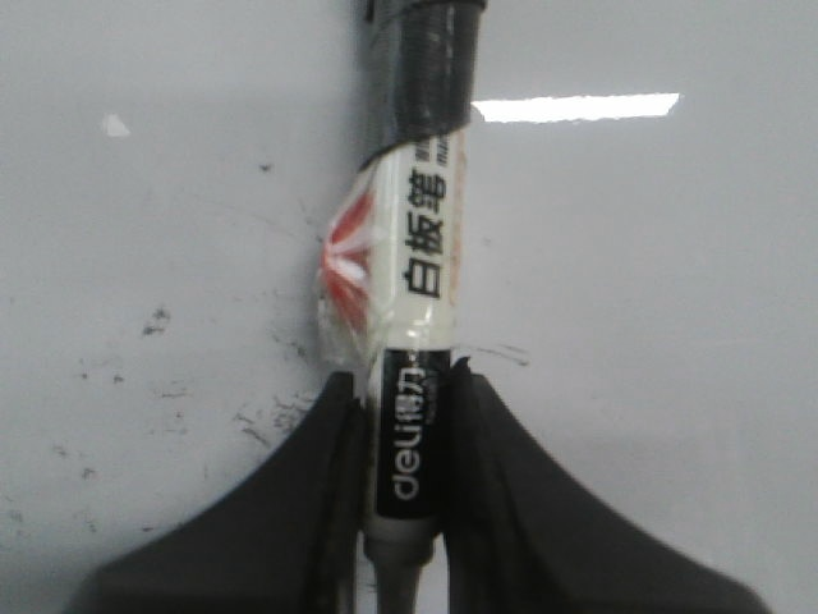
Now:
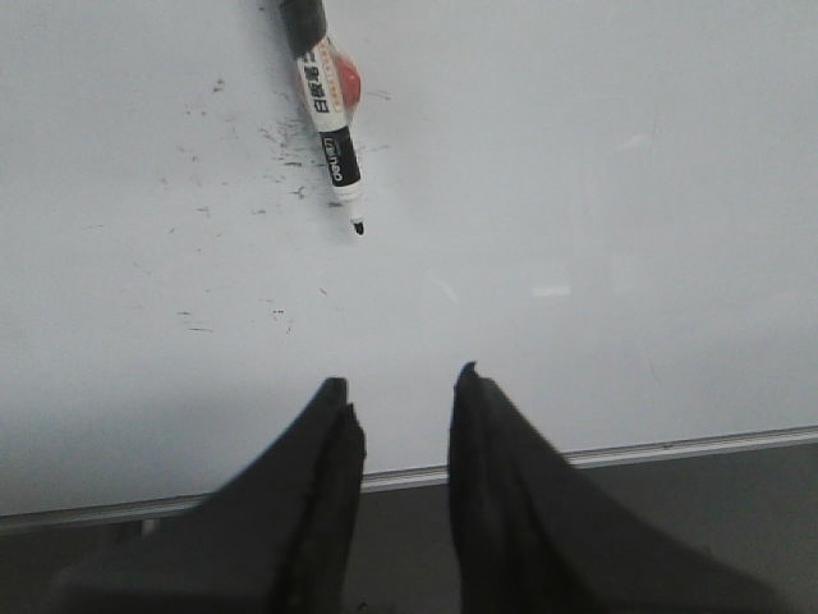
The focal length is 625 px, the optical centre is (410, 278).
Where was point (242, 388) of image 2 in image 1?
out of view
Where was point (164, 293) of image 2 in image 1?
out of view
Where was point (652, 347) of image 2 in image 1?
out of view
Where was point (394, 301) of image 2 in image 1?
out of view
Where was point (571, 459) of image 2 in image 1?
out of view
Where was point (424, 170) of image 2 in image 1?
hidden
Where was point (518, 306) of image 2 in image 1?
out of view
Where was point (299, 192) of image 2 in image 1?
hidden
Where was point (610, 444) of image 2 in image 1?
out of view
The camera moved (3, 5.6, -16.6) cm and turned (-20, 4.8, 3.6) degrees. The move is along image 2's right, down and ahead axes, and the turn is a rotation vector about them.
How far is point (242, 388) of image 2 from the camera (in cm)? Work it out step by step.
Match in image 1: out of view, so can't triangulate
Estimated depth ≈ 39.4 cm
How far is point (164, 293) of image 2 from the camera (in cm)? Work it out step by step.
Match in image 1: out of view, so can't triangulate
Estimated depth ≈ 35.2 cm
